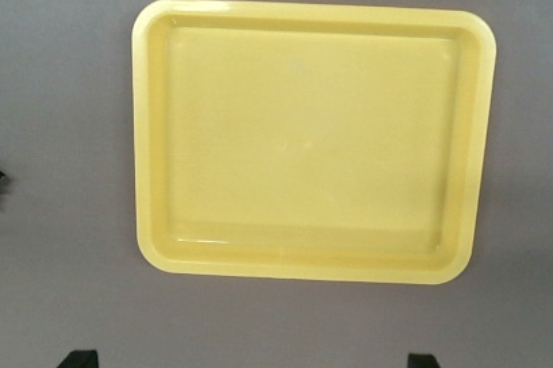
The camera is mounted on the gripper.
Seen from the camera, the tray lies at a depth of 52.2 cm.
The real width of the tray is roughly 33.5 cm.
